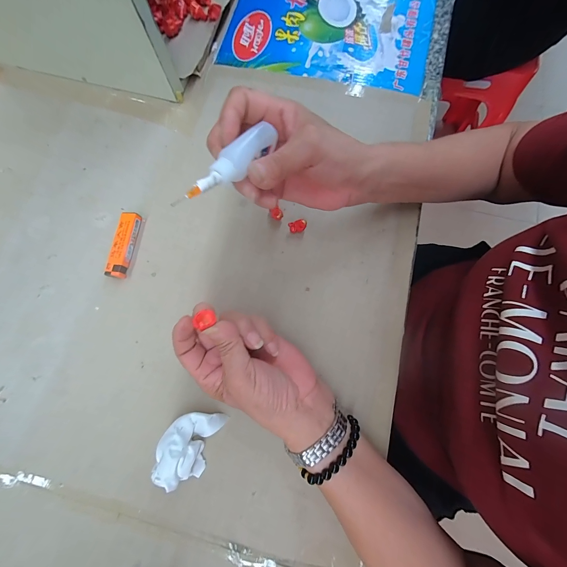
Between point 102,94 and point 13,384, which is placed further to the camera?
point 102,94

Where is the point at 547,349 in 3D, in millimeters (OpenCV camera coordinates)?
(181, 45, 183)

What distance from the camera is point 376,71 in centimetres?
37.5

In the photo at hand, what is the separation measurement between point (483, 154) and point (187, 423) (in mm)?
397

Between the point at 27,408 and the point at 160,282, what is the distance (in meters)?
0.189

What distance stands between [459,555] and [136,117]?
0.600 m

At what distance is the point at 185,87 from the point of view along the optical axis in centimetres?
37.6

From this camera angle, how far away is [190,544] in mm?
249

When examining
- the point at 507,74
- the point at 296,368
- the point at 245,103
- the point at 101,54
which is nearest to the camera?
the point at 245,103

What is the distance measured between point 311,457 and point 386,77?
0.474 m

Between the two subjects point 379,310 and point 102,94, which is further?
point 102,94

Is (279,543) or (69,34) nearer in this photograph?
(279,543)

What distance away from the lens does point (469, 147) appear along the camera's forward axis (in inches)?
10.74

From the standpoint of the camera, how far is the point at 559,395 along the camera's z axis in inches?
6.58

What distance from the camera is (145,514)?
10.07 inches

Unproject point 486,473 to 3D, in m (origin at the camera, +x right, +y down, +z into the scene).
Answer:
(0.150, 0.140, 0.196)

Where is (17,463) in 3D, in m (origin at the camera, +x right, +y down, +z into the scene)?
(-0.271, 0.184, 0.271)

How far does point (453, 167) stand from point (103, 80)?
516 millimetres

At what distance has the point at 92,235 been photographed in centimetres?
33.4

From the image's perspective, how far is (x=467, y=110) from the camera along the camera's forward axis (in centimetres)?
117.4

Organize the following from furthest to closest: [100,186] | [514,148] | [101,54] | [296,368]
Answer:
1. [101,54]
2. [100,186]
3. [514,148]
4. [296,368]

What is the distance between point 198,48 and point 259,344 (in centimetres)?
43.0

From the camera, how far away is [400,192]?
0.271m
